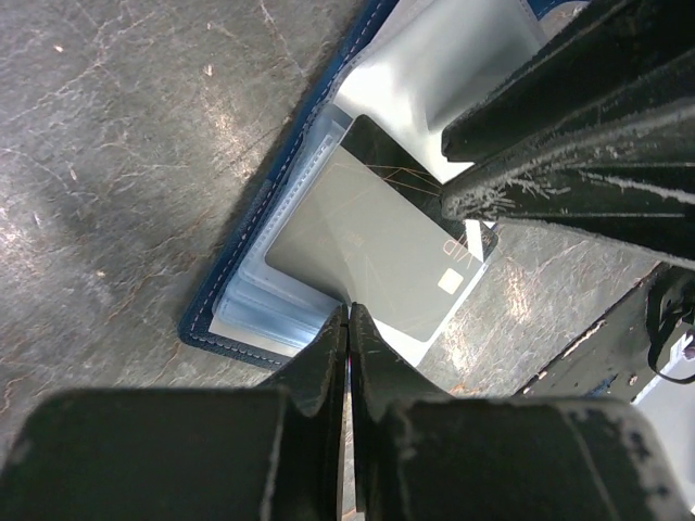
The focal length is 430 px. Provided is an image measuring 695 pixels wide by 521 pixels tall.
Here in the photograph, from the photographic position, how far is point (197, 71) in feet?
0.38

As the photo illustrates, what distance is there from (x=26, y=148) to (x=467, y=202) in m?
0.12

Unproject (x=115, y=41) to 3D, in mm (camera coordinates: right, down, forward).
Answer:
(-59, -54, 103)

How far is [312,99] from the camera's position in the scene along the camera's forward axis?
131 mm

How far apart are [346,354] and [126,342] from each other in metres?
0.07

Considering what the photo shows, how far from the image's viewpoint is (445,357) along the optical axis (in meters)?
0.21

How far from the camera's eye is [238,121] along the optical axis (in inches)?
4.89

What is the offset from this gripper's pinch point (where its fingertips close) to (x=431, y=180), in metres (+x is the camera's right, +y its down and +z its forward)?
(0.029, -0.048, 0.001)

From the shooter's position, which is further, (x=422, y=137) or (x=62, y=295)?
(x=422, y=137)

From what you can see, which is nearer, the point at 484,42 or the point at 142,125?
the point at 142,125

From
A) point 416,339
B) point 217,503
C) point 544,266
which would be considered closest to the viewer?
point 217,503

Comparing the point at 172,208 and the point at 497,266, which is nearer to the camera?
the point at 172,208

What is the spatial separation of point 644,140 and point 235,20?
0.348ft

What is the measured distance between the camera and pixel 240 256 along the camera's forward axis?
13.0 centimetres

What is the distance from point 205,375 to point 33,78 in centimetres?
9.6

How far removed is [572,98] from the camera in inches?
4.77

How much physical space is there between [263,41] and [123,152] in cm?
5.0

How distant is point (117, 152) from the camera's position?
111 millimetres

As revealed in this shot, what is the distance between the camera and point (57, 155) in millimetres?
104

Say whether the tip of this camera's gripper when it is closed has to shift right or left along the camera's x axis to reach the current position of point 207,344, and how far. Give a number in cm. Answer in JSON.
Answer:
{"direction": "left", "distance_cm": 4.5}

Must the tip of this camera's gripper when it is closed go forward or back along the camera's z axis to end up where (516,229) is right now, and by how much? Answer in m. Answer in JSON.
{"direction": "forward", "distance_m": 0.057}

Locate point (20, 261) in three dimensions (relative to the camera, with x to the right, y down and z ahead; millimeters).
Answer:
(-85, 0, 107)

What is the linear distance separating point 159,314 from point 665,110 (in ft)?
0.45

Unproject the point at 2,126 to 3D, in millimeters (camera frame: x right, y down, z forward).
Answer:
(-81, -31, 97)

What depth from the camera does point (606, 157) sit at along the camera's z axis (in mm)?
99

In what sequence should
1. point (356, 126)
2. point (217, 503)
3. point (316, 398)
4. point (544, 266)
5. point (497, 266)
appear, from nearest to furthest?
1. point (217, 503)
2. point (316, 398)
3. point (356, 126)
4. point (497, 266)
5. point (544, 266)

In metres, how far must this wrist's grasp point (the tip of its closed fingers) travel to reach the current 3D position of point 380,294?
0.01
